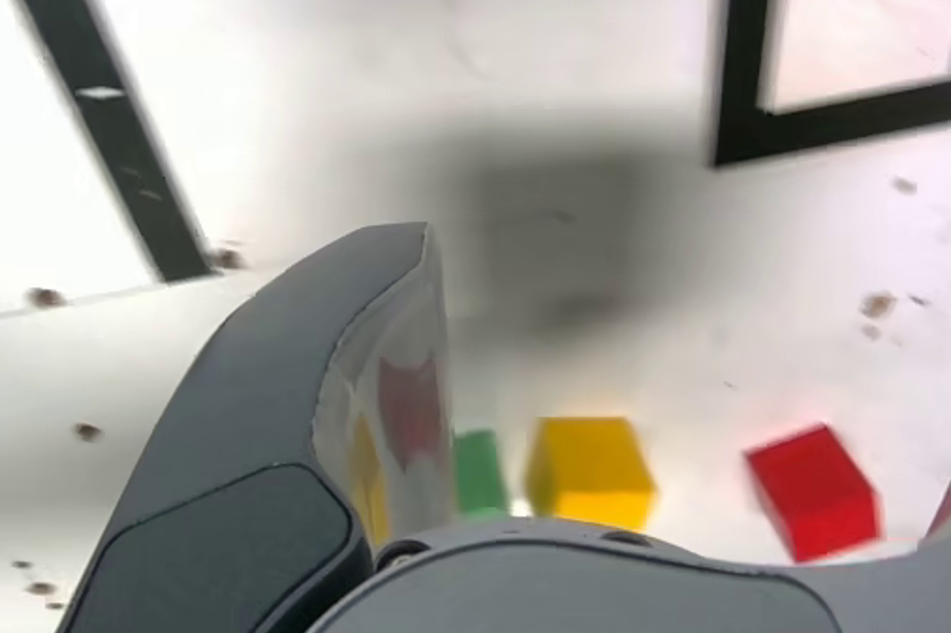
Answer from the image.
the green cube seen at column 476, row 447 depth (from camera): 307mm
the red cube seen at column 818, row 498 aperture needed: 42mm
